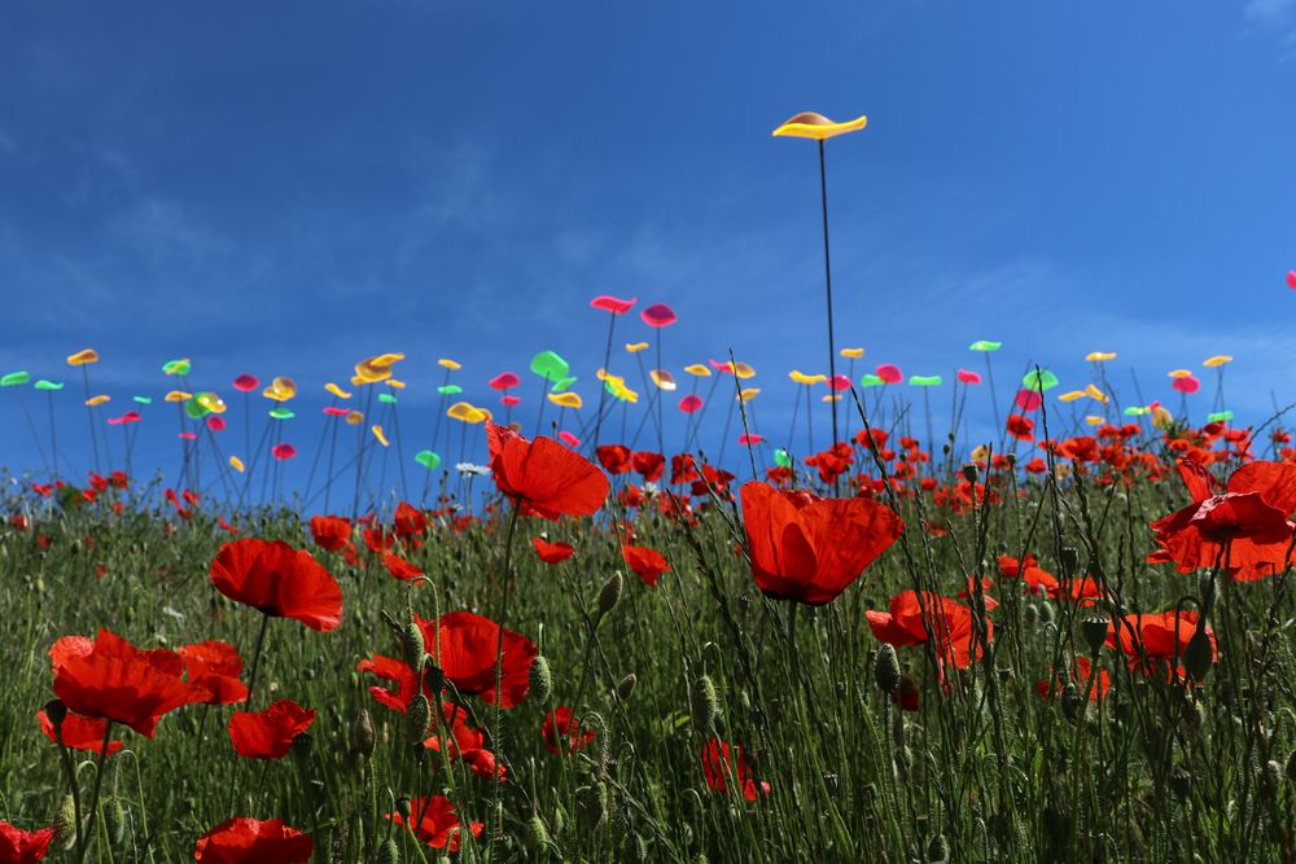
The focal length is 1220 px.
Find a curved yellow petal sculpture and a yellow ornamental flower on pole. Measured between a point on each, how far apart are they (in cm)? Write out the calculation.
Curved yellow petal sculpture: pixel (817, 127), depth ≈ 250.6 cm
Yellow ornamental flower on pole: pixel (822, 135), depth ≈ 251.1 cm
Gap in the image plane ≈ 1.9 cm
Depth gap = 251.1 - 250.6 = 0.5 cm
Total distance = √(gap in the image plane² + depth gap²) = √(1.9² + 0.5²) = 2.0 cm
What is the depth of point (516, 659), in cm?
184.1
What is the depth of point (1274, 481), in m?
1.714
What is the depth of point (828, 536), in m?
1.528
